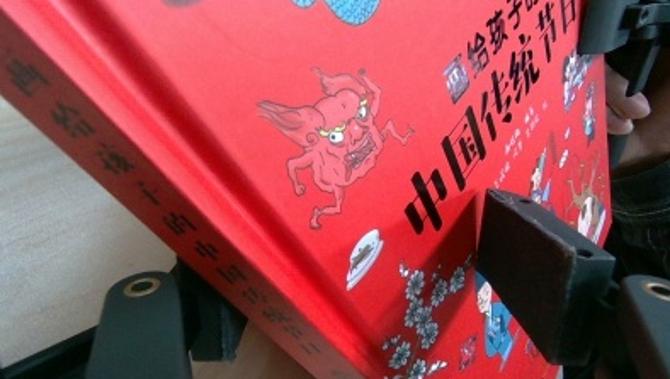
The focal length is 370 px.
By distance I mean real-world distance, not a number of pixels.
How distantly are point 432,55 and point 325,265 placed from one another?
0.05m

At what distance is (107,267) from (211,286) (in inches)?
3.58

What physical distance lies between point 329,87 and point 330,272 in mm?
32

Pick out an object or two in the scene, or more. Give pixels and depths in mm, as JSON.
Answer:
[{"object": "red book", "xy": [322, 113], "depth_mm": 60}]

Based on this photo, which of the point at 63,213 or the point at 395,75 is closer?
the point at 395,75

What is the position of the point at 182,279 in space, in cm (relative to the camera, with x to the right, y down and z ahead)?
(-2.9, 1.7, 7.1)

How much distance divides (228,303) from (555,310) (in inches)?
2.47

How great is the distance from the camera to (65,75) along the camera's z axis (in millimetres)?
42

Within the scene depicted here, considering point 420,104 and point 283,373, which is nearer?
point 420,104

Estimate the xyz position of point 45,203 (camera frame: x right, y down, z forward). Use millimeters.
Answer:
(-109, 5, 139)

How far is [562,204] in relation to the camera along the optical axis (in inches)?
6.29

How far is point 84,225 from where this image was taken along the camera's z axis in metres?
0.14

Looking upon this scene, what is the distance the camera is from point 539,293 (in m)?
0.07

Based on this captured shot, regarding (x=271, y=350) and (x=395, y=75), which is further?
(x=271, y=350)

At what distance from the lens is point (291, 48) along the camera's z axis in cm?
5.6

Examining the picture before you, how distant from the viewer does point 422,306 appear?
0.08 m

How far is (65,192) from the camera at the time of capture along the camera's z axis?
0.479 feet

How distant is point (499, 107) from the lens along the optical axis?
9.6 centimetres
